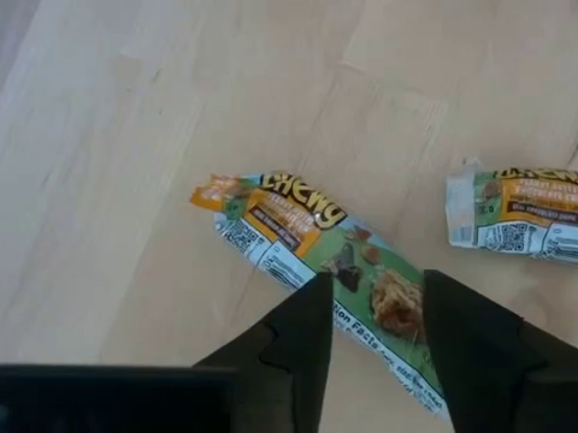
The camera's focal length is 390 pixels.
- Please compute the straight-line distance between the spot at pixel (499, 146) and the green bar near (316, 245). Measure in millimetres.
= 81
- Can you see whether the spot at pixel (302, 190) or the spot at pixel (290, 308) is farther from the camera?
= spot at pixel (302, 190)
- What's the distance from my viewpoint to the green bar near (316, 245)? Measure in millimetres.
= 134
